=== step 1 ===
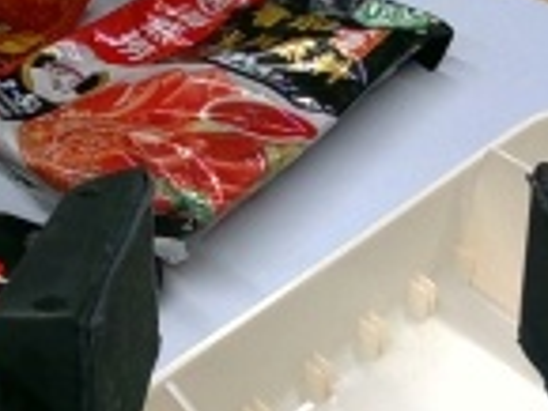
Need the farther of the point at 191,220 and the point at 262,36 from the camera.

Seen from the camera, of the point at 191,220 and the point at 262,36 the further one is the point at 262,36.

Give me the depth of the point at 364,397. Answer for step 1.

The distance from the camera to the point at 364,397 is 270 millimeters.

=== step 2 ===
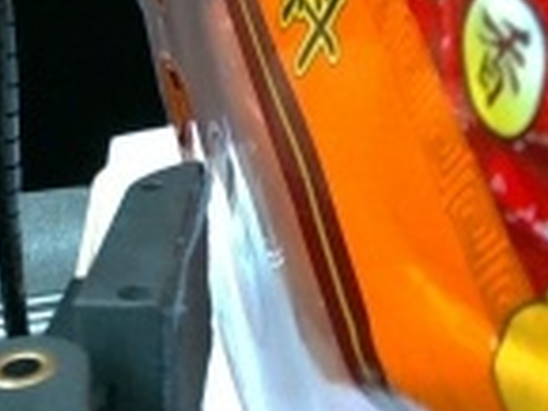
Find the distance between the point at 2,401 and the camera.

By my estimate, the point at 2,401 is 71 millimeters from the camera.

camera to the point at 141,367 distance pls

The range from the camera to the point at 141,367 is 81 millimeters.

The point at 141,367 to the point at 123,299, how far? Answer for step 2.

The real-world distance between the point at 141,367 and the point at 123,299 is approximately 7 millimeters.

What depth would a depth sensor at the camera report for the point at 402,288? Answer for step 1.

In camera coordinates, the point at 402,288 has a depth of 278 millimeters.

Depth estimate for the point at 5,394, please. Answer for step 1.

Along the camera's viewing axis, the point at 5,394 is 69 millimeters out.

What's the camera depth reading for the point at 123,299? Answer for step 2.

The range from the camera to the point at 123,299 is 82 millimeters.

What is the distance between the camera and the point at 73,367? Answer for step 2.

In camera coordinates, the point at 73,367 has a depth of 75 millimeters.

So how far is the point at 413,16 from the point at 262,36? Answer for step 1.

As the crow flies, the point at 413,16 to the point at 262,36 is 75 millimeters.

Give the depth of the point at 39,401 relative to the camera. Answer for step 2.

The camera's distance to the point at 39,401 comes out to 71 millimeters.

